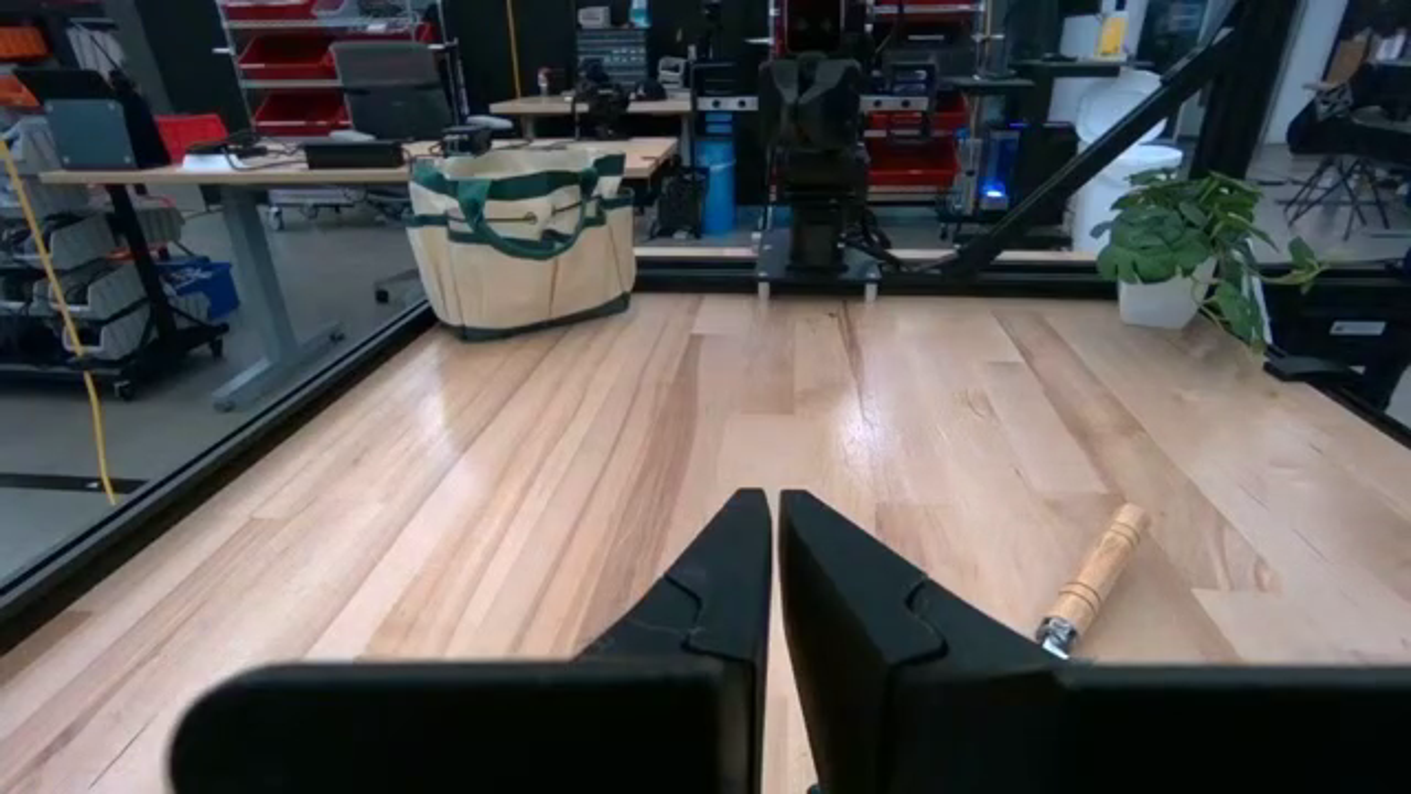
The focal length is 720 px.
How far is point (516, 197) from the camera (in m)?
0.575
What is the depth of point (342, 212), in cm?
493.3
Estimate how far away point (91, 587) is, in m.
0.347
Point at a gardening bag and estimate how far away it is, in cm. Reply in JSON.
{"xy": [521, 223], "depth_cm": 58.2}
